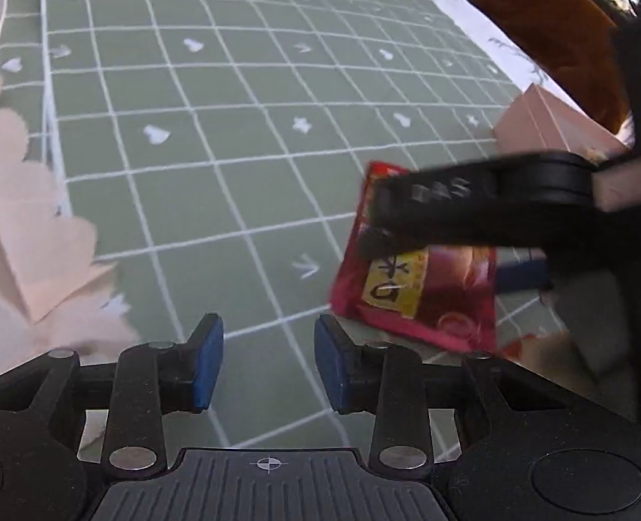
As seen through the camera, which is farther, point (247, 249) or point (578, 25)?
point (578, 25)

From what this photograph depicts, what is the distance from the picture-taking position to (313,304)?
0.232 metres

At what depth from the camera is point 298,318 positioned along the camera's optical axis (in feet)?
0.734

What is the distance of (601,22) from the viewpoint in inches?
34.63

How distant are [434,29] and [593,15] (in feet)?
2.442

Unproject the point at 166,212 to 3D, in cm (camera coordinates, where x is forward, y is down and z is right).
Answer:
(22.2, -2.4, -7.8)

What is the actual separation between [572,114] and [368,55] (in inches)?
8.45

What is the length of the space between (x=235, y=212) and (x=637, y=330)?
19.8 centimetres

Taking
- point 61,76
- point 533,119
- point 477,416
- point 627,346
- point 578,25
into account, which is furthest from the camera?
point 578,25

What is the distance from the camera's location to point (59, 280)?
17.2 centimetres

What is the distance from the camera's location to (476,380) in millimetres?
88

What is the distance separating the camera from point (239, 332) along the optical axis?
0.206 meters

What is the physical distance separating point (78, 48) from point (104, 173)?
0.118 m

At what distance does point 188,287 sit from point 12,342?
0.086 meters

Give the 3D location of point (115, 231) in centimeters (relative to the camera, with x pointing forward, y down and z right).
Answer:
(20.4, -1.3, -9.8)

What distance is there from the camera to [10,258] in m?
0.166

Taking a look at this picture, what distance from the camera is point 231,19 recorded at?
0.343 meters

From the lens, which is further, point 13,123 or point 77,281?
point 13,123

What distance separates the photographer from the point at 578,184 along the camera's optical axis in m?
0.131

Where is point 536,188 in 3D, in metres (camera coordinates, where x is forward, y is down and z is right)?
(0.136, -0.021, 0.071)

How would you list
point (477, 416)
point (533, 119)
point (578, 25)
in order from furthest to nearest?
point (578, 25), point (533, 119), point (477, 416)

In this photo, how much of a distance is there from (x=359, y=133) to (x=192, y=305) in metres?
0.186

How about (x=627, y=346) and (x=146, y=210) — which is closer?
(x=627, y=346)
